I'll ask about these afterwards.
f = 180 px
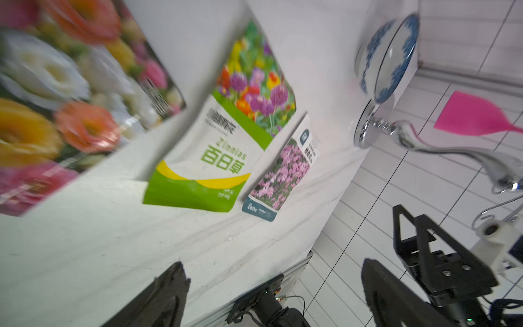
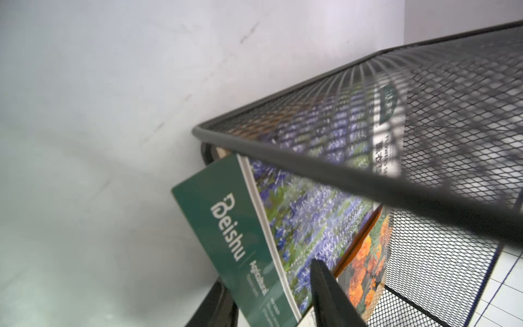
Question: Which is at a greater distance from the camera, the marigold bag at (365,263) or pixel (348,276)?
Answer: the marigold bag at (365,263)

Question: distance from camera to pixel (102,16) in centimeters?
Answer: 5.0 centimeters

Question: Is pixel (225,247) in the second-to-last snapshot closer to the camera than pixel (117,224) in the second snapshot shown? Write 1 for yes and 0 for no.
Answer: 0

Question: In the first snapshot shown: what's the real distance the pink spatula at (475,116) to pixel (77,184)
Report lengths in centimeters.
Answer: 60.7 centimeters

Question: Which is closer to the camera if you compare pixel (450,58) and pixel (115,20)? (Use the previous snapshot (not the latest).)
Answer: pixel (115,20)

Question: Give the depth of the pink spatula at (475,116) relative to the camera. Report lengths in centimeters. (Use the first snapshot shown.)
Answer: 36.3 centimeters

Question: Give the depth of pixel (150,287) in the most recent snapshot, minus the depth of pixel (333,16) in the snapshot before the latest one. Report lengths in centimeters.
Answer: -15.1 centimeters

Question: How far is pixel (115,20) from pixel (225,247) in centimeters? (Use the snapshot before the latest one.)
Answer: 30.0 centimeters

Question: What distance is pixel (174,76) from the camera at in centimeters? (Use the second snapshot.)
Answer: 6.3 centimeters

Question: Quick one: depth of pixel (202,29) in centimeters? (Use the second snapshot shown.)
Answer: 6.6 centimeters

